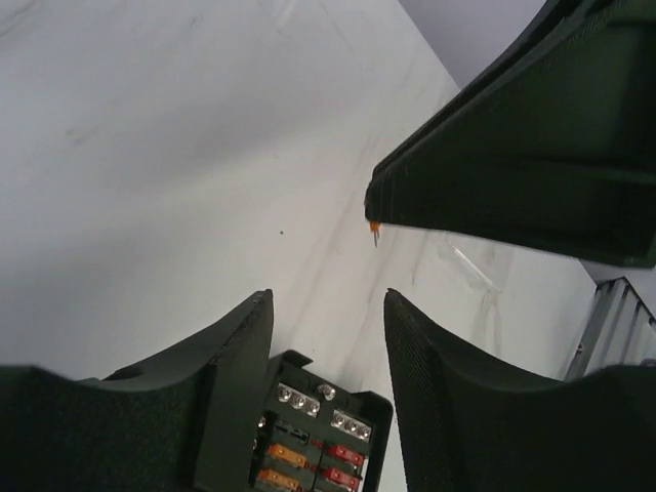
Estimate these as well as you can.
**Question:** The fuse box located at (320, 431) — depth, in inches?
**Answer:** 9.1

**Question:** Which is the far one, the spot at pixel (637, 228) or the spot at pixel (532, 267)?
**Answer:** spot at pixel (532, 267)

**Question:** What's the distance between the spot at pixel (398, 305) and the spot at pixel (521, 64), in inches?
**Answer:** 2.9

**Question:** Which of these two is further from the camera: the spot at pixel (365, 87), the spot at pixel (398, 305)?
**Answer:** spot at pixel (365, 87)

**Question:** Estimate how far from the lens the spot at pixel (127, 279) is. Use inches.
**Answer:** 9.1

**Question:** Let me know the depth of the spot at pixel (338, 245). Use inches.
**Answer:** 12.8

**Question:** Depth to the spot at pixel (521, 64), please. Use inches.
**Answer:** 4.0

**Question:** What's the straight distance from the fuse box located at (320, 431) over to the spot at pixel (338, 245), in inches?
**Answer:** 5.7

